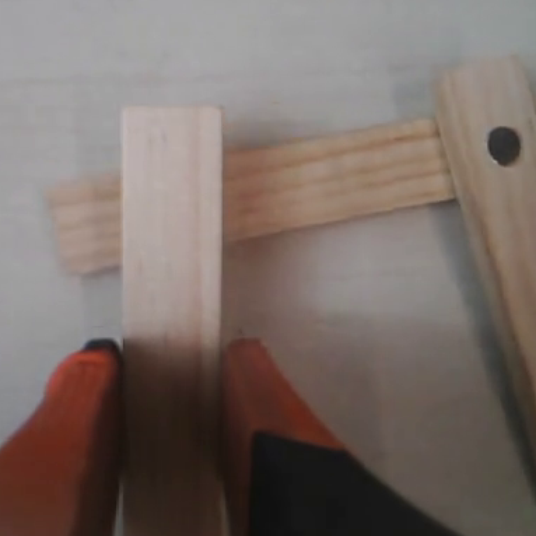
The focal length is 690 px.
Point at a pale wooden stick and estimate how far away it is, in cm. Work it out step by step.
Pixel: (171, 143)
Edge pixels: (123, 340), (219, 340)
Size in pixels = 219 − 123 = 96 px
True size ≈ 1.5 cm
Distance from the camera = focal length × true size ÷ size in pixels = 690 × 1.5 ÷ 96 = 10.8 cm
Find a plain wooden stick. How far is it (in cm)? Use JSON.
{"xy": [519, 237], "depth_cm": 13.2}
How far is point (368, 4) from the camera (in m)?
0.151
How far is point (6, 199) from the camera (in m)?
0.140
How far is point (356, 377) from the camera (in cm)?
14.2
